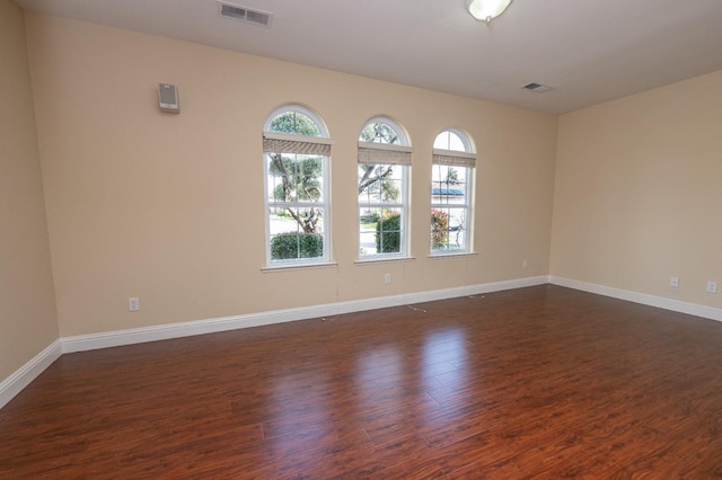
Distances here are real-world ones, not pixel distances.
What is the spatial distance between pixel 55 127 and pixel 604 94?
606 centimetres

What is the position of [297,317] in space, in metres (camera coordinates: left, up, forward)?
(0.73, -0.88, 3.61)

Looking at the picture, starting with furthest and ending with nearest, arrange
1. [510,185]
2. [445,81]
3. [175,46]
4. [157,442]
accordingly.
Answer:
[510,185], [445,81], [175,46], [157,442]

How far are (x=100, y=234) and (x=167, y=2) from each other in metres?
1.97

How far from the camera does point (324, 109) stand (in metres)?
3.51

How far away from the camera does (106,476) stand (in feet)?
4.95

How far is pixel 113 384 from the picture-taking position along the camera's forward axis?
229cm

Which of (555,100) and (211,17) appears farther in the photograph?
(555,100)

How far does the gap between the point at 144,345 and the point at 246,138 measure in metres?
2.20

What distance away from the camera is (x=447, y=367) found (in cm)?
255

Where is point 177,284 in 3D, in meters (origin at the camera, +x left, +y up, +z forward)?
(1.78, -0.43, 3.08)

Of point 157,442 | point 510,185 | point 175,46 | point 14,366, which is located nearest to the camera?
point 157,442

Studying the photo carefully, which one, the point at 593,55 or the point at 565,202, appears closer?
the point at 593,55

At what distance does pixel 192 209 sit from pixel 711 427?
163 inches

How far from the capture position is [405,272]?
13.8ft

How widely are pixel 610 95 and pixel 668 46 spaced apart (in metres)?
1.40

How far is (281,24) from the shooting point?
263 centimetres

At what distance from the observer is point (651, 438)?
176 cm

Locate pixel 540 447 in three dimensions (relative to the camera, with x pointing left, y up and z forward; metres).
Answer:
(-0.97, -1.12, 1.70)

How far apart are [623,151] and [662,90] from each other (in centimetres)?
79

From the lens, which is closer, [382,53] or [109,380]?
[109,380]

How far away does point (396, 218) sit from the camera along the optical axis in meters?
4.18

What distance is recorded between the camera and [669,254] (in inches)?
158
